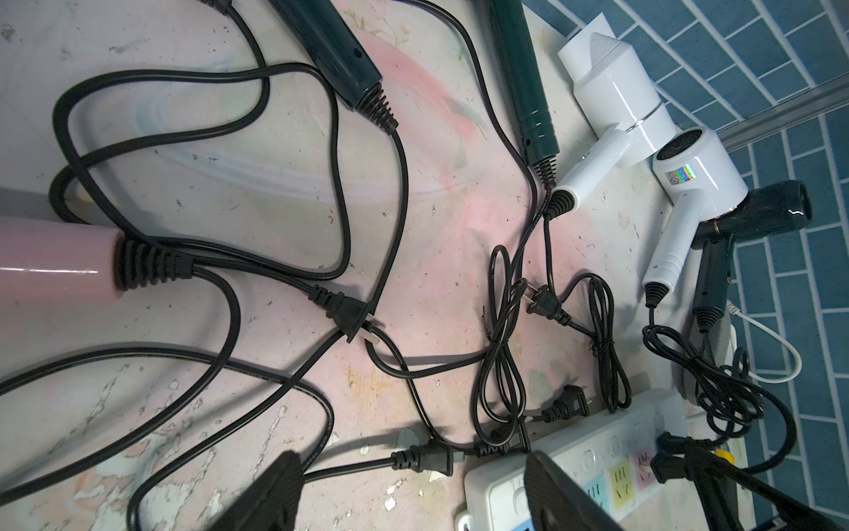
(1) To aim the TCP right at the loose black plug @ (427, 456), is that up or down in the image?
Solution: Down
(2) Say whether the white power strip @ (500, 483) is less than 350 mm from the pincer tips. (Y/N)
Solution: Y
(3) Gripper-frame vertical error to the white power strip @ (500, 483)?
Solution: 125 mm down
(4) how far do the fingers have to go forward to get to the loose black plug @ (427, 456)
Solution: Approx. 66 mm
